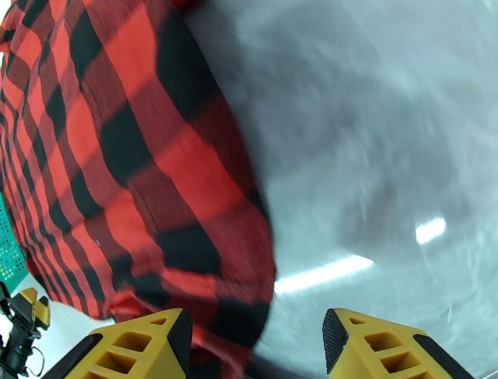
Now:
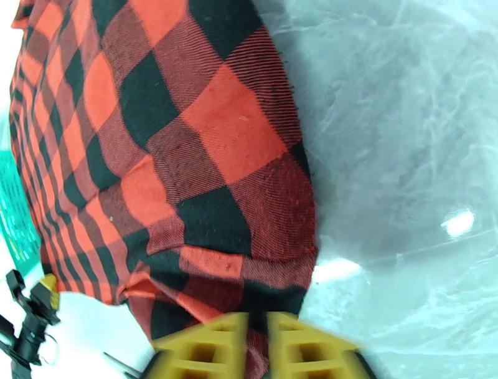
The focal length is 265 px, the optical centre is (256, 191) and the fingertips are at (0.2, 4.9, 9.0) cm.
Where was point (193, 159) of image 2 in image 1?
[167, 202]
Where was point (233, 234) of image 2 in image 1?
[206, 261]
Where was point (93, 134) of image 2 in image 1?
[77, 168]
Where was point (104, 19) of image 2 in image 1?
[83, 64]
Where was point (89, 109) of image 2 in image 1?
[72, 145]
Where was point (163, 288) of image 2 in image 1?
[147, 305]
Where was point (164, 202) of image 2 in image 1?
[144, 232]
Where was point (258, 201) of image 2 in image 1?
[225, 235]
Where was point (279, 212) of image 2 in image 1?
[243, 245]
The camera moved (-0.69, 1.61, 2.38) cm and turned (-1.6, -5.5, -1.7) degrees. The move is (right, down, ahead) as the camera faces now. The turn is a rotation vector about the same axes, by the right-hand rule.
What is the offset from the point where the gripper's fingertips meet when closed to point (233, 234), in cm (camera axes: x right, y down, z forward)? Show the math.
Match in image 1: (206, 261)
Lens distortion: too large to triangulate
Depth by eye ~ 11.0 cm
Right of the camera = (x - centre x) * depth / focal length = (233 - 256) * 11.0 / 265 = -1.0 cm
Down from the camera = (y - centre y) * depth / focal length = (234 - 191) * 11.0 / 265 = 1.8 cm
Offset = (right, down, depth) - fingertips = (-1.0, 1.8, 11.0) - (0.2, 4.9, 9.0) = (-1.2, -3.1, 2.0) cm
Between the fingers? no
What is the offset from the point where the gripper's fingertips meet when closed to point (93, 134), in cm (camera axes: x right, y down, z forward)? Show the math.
Match in image 1: (77, 168)
Lens distortion: too large to triangulate
Depth by eye ~ 14.6 cm
Right of the camera ~ -10.9 cm
Down from the camera ~ -3.8 cm
Offset = (right, down, depth) - fingertips = (-10.9, -3.8, 14.6) - (0.2, 4.9, 9.0) = (-11.1, -8.7, 5.6) cm
Between the fingers? no
